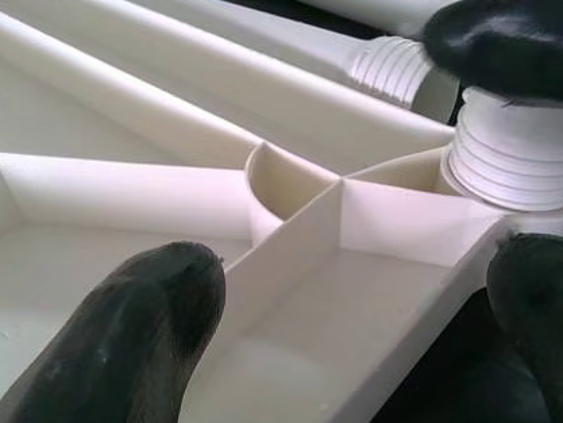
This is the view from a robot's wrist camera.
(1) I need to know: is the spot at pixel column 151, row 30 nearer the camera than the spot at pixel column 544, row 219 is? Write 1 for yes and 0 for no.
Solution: 0
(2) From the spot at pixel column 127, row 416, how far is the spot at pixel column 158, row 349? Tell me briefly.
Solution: The distance is about 0.4 in.
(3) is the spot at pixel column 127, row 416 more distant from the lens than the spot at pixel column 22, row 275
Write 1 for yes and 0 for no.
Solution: 0
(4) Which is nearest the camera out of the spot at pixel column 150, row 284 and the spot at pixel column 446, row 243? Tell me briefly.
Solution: The spot at pixel column 150, row 284 is closer.
